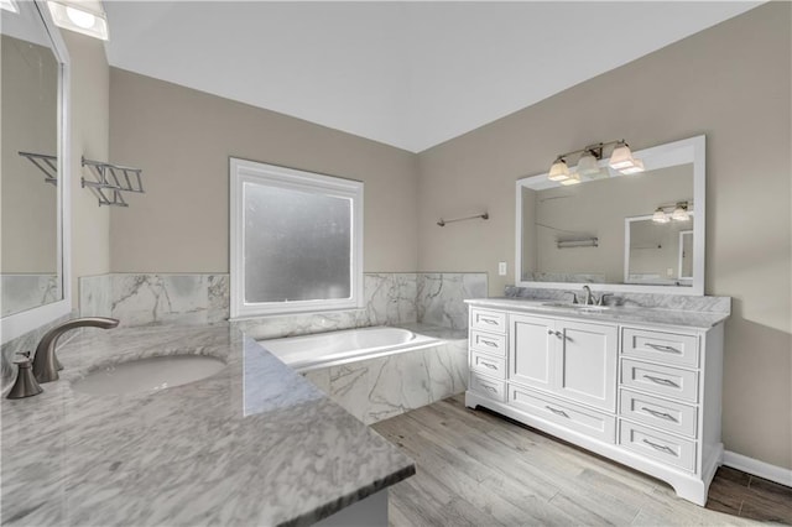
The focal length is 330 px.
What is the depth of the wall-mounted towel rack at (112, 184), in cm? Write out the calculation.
Opposite edges: (81, 179), (144, 192)
Real size ≈ 36.5 cm
Apparent size = √((144 − 81)² + (192 − 179)²) = 64 px
Depth = focal length × real size / apparent size = 330 × 36.5 / 64 = 188.2 cm
